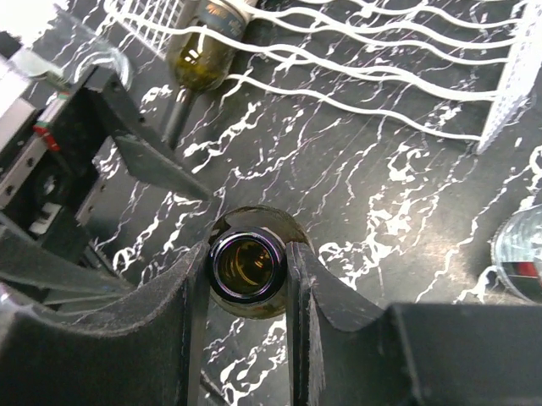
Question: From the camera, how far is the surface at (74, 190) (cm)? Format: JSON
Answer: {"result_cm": 26}

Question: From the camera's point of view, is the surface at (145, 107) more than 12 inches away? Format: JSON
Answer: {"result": true}

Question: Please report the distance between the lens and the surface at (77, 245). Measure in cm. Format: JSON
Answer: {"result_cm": 26}

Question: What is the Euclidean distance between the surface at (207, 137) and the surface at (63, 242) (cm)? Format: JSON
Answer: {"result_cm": 26}

